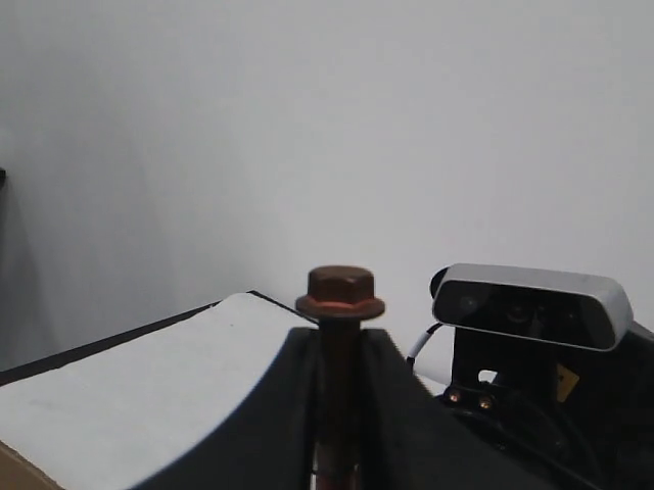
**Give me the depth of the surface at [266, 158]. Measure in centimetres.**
Around 86.2 centimetres

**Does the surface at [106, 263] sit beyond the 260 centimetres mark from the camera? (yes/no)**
No

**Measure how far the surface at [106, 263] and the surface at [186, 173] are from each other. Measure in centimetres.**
Around 31.6 centimetres

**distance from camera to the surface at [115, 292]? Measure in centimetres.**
Around 109.7 centimetres

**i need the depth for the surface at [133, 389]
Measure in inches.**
Around 22.2 inches

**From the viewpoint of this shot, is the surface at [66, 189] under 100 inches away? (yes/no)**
Yes

